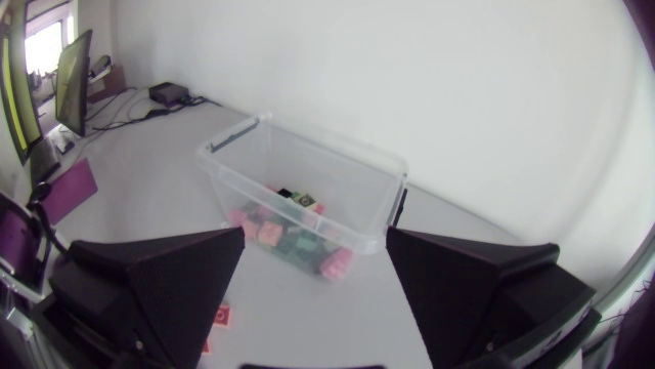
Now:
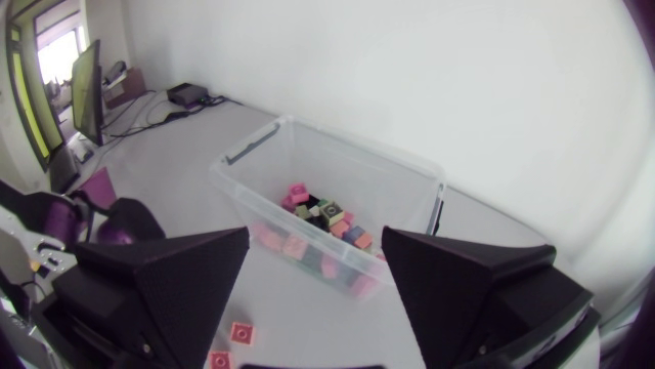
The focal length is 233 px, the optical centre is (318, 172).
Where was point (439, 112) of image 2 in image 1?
[407, 116]
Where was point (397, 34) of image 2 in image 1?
[371, 43]
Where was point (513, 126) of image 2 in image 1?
[477, 129]
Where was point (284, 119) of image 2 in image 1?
[263, 115]
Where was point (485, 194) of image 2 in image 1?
[451, 193]
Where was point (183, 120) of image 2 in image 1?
[163, 117]
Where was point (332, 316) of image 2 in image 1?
[305, 299]
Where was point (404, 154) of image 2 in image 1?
[372, 148]
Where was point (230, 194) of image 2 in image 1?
[214, 175]
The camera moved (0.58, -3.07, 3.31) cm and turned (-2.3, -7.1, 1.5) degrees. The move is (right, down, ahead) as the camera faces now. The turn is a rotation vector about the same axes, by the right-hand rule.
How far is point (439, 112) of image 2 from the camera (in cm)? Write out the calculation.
Same point in image 1: (407, 116)
Lens distortion: too large to triangulate
Depth ≈ 46.0 cm
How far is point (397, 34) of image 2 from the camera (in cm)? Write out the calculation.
Same point in image 1: (371, 43)
Lens distortion: too large to triangulate
Depth ≈ 41.7 cm
